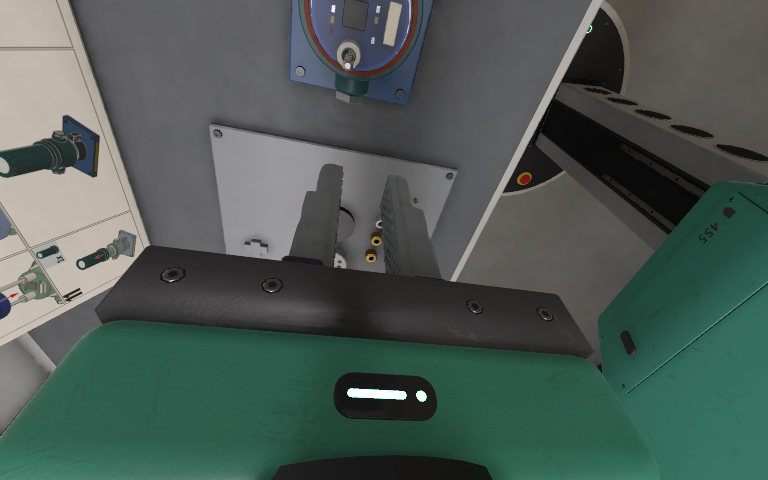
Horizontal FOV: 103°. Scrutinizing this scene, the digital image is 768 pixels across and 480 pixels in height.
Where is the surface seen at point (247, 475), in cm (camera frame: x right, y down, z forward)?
(-2.0, 3.4, 4.4)

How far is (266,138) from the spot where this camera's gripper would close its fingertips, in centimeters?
19.5

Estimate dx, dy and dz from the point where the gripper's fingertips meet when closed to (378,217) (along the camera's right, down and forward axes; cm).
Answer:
(0.5, 0.1, 20.8)

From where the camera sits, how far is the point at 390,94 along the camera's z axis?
28.4cm

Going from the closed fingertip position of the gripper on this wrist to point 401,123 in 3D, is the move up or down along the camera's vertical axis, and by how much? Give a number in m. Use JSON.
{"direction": "up", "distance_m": 0.091}

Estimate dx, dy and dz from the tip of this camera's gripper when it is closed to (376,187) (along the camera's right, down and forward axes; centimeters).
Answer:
(0.3, -3.2, 18.8)

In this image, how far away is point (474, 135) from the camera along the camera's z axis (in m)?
0.325

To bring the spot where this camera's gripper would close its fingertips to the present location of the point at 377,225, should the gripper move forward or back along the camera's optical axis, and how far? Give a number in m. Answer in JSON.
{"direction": "forward", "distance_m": 0.207}

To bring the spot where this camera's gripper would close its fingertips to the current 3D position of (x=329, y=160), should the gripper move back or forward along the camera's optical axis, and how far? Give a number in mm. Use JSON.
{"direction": "forward", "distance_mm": 164}

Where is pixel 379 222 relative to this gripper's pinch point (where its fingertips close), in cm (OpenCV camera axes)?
(0.6, 0.7, 21.4)

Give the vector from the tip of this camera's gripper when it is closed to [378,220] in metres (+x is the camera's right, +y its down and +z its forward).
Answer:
(0.005, 0.005, 0.203)

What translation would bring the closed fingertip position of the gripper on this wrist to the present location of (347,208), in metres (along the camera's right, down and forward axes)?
(-0.032, -0.009, 0.203)

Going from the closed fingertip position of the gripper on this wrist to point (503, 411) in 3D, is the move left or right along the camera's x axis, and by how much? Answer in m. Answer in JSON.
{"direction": "right", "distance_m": 0.034}

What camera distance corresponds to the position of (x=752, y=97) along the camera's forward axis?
1169 millimetres

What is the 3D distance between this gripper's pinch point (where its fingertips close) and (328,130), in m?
0.180

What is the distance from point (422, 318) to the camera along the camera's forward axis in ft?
0.238

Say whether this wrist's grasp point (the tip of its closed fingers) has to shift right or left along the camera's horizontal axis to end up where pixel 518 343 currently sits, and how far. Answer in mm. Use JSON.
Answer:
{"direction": "right", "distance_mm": 43}
